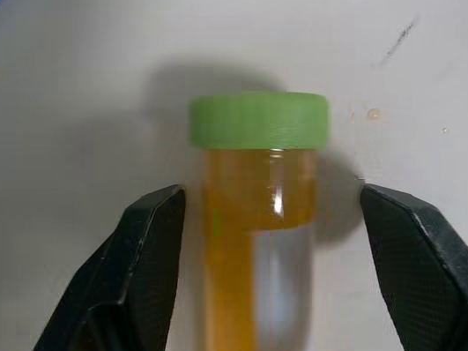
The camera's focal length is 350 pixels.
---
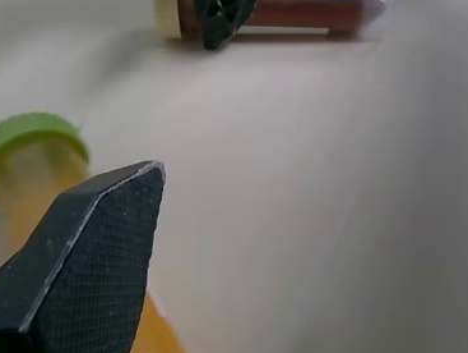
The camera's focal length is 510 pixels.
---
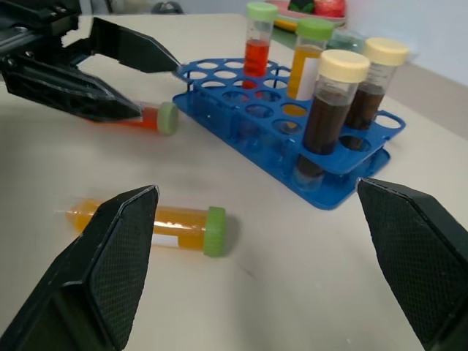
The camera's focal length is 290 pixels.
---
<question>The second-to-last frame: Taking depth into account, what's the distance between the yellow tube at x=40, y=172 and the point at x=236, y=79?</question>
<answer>9.7 cm</answer>
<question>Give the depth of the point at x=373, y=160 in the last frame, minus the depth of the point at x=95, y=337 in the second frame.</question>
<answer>21.0 cm</answer>
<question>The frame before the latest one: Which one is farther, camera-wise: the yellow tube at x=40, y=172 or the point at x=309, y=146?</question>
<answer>The point at x=309, y=146</answer>
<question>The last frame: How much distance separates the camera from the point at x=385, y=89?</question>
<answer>25.1 cm</answer>
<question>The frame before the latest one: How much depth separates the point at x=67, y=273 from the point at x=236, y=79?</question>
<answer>16.3 cm</answer>
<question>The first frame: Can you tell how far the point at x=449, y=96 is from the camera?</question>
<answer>9.9 cm</answer>
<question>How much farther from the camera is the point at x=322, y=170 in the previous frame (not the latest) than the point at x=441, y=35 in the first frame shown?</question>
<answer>9.0 cm</answer>
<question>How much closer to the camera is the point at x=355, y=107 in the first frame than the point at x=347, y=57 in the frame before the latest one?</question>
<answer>13.9 cm</answer>
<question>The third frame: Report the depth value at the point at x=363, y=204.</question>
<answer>9.7 cm</answer>
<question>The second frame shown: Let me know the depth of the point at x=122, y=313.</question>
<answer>8.3 cm</answer>
